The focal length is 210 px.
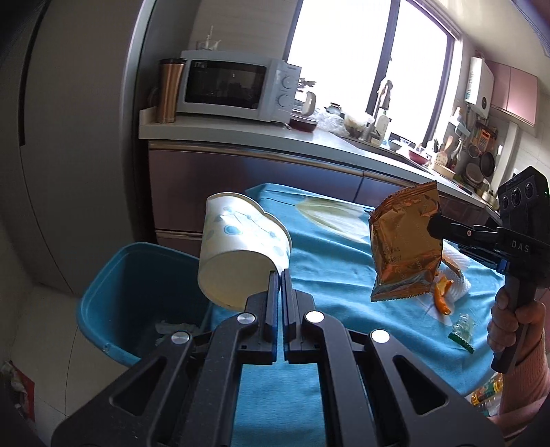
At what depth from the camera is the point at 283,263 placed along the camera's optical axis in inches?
5.18

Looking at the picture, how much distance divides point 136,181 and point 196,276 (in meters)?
0.428

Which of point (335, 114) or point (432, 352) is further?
point (335, 114)

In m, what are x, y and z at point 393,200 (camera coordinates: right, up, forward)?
(0.105, 0.020, 0.171)

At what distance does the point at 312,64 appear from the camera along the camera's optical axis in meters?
1.002

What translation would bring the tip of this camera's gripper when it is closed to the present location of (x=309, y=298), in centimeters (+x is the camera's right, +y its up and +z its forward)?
(1.6, -0.2, -3.4)

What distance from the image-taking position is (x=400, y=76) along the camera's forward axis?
1089mm

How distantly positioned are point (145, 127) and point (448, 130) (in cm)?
201.0

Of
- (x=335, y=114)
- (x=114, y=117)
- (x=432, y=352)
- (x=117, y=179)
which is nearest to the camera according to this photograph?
(x=432, y=352)

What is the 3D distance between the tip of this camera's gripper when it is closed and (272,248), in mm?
19

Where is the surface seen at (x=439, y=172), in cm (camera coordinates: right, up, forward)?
(122.4, 37.8, 122.7)

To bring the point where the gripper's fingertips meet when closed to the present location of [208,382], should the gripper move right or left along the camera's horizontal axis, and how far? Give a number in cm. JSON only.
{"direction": "left", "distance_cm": 1.9}

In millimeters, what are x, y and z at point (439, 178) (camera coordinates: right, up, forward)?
(931, 250, 936)

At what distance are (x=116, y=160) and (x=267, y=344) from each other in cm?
58.7

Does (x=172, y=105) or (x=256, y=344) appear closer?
(x=256, y=344)

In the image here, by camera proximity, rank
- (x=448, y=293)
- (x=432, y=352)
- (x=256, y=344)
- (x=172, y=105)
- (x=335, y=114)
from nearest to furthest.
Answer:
1. (x=256, y=344)
2. (x=432, y=352)
3. (x=448, y=293)
4. (x=172, y=105)
5. (x=335, y=114)

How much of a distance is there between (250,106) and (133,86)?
0.410 meters

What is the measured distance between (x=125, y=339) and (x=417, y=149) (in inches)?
78.12

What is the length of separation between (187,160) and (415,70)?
1.740 meters

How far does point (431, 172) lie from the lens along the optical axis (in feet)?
3.508

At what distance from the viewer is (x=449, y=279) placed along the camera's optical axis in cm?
28.3

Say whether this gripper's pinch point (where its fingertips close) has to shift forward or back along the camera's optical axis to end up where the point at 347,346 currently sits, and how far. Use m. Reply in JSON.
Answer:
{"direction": "back", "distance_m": 0.070}

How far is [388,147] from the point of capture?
124.1cm

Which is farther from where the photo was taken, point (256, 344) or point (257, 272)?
point (257, 272)

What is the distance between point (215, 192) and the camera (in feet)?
2.102

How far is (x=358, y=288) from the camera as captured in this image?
268mm

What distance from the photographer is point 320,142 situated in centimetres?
65.8
